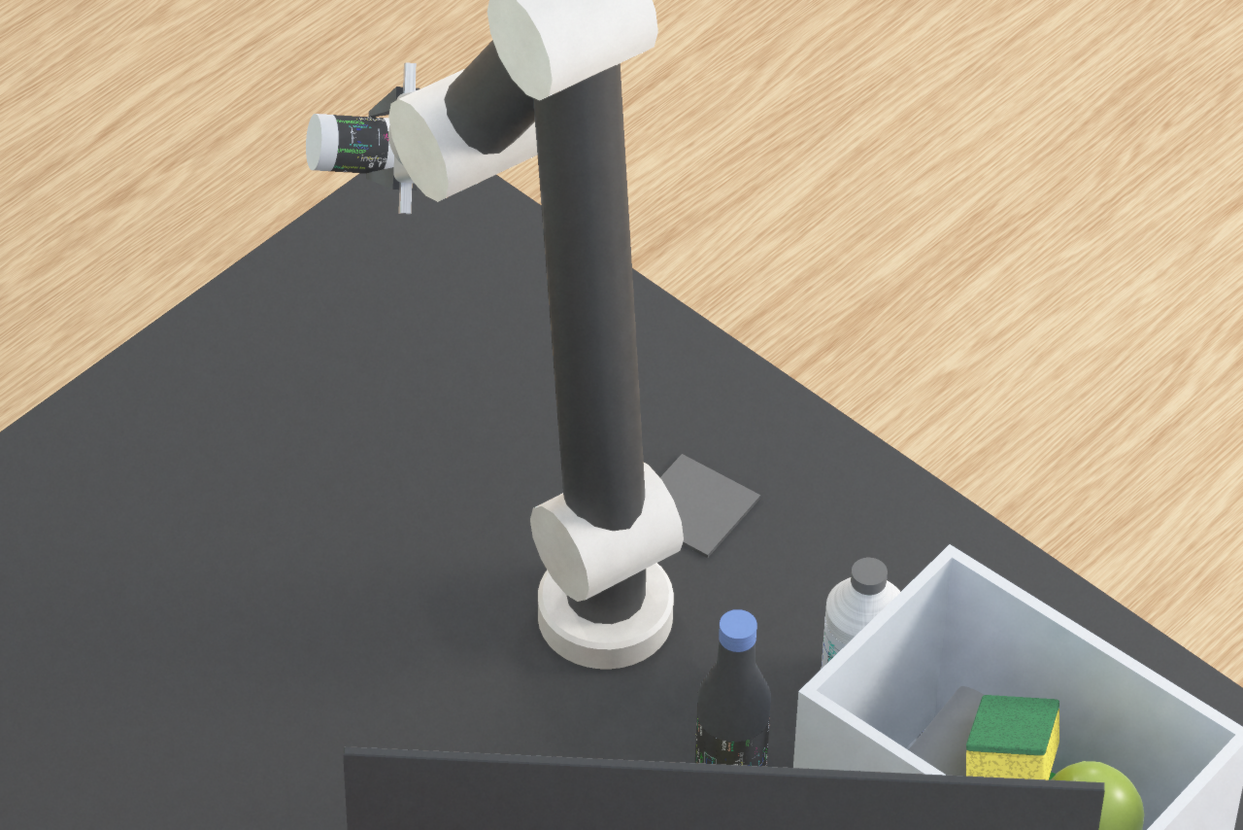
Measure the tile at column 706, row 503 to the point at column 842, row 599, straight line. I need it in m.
0.26 meters
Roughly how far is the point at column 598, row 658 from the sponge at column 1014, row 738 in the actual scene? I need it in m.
0.44 meters
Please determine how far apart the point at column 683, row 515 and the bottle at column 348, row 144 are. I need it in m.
0.45 meters
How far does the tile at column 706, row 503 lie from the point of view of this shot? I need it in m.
3.87 meters
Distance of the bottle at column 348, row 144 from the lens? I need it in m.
3.75 meters
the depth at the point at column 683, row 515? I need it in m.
3.86 meters
